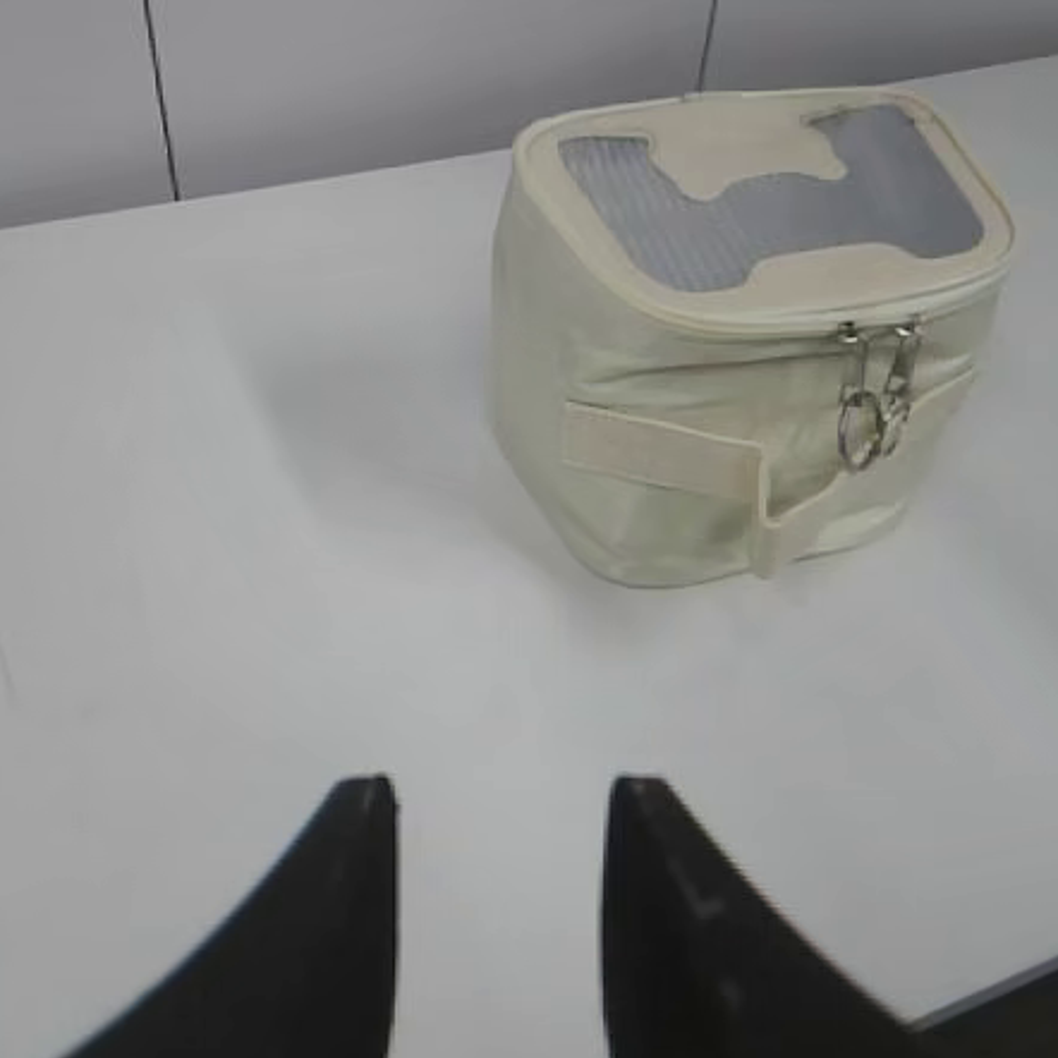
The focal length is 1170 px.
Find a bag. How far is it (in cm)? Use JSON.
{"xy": [748, 281], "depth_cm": 39.4}
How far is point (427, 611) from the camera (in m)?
0.474
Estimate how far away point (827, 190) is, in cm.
43.6
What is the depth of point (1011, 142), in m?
0.783
